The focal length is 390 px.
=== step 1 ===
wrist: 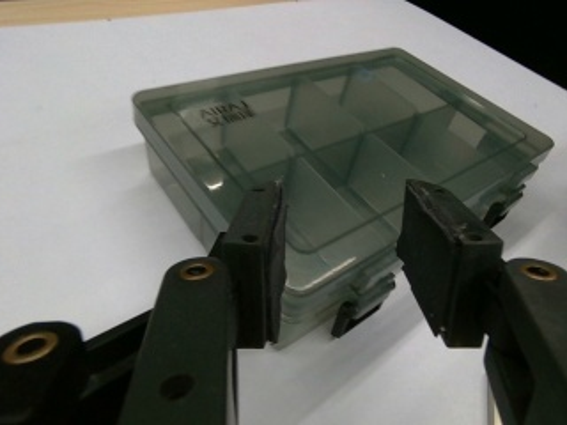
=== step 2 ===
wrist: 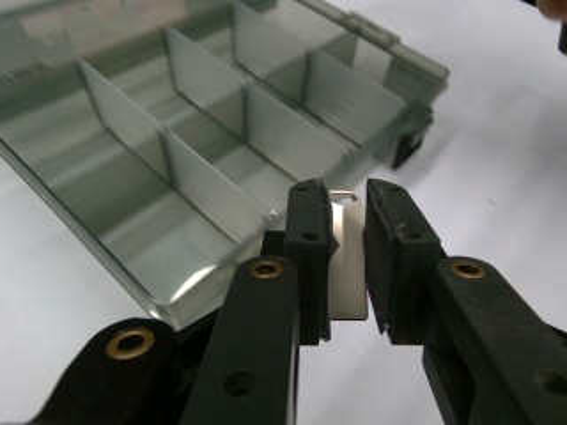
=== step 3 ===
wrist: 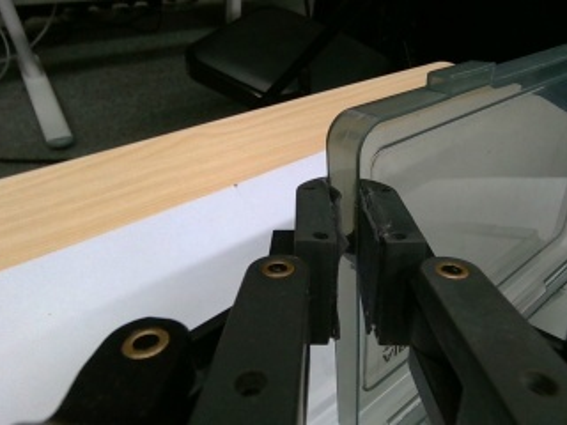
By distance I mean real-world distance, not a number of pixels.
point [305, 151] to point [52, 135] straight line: 109.5 cm
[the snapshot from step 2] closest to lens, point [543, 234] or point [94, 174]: Point [94, 174]
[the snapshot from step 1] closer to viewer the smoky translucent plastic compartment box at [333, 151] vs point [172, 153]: Point [172, 153]
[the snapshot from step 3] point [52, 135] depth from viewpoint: 118.6 cm
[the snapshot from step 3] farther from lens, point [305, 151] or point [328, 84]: Point [328, 84]
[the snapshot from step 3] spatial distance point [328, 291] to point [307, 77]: 66.5 cm
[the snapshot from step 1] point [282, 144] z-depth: 18.8 cm
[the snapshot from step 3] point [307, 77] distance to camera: 69.1 cm
